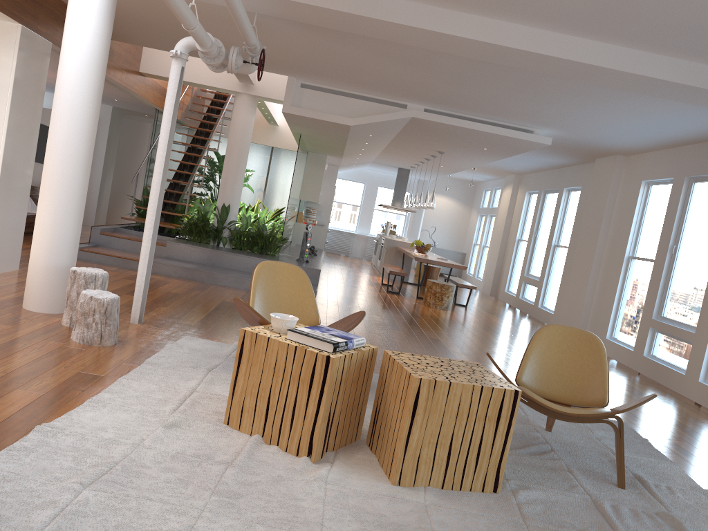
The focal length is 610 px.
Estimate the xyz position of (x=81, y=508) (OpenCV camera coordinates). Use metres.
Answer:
(-0.94, 0.84, 2.12)

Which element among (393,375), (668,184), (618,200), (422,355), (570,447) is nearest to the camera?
(393,375)

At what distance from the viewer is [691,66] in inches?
182

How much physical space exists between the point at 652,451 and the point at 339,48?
4294 millimetres

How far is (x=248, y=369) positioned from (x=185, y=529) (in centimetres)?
102

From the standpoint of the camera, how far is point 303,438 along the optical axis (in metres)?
2.90

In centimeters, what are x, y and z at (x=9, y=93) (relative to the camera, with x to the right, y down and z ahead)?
(-308, -153, 547)

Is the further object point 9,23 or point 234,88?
point 234,88

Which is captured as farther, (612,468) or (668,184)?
(668,184)

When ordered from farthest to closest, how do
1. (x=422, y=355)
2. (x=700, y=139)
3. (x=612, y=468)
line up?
(x=700, y=139)
(x=612, y=468)
(x=422, y=355)

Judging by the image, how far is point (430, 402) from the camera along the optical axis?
9.16ft

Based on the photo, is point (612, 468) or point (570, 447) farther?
point (570, 447)

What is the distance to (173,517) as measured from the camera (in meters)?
2.18

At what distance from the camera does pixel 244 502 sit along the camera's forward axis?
94.0 inches

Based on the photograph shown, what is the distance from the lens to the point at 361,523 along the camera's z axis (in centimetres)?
240

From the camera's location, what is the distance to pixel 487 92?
6.43 meters

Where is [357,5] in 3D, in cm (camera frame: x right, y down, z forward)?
(3, -190, 449)

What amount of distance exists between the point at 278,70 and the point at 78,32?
3111mm

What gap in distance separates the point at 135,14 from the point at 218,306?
9.83 ft

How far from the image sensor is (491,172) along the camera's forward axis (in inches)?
543

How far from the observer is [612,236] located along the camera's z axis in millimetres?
8528

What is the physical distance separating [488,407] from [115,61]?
22.3 ft

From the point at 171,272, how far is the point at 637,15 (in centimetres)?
577
